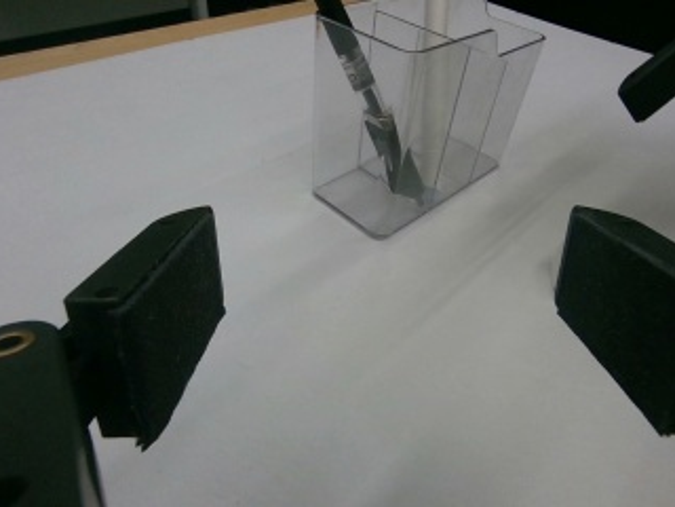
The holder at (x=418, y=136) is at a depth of 21.6cm.
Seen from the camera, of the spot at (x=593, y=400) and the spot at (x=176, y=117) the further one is the spot at (x=176, y=117).
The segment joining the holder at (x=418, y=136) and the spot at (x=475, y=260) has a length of 7.5cm.
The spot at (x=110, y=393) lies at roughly 7.4cm from the camera.
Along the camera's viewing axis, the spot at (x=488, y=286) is 23.1cm out.
